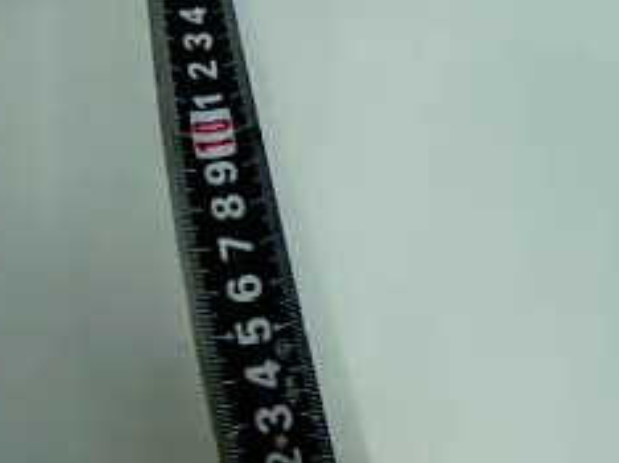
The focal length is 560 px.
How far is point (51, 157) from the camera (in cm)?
14.7
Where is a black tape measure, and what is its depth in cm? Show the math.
Location: (244, 308)
Edges: (175, 213), (273, 190)
Apparent size = sqrt((273 - 175)^2 + (213 - 190)^2) = 101 px
Actual size: about 2.2 cm
Distance from the camera = focal length * actual size / apparent size = 560 * 2.2 / 101 = 12.2 cm
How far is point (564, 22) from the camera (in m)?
0.156
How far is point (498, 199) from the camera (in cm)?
14.3
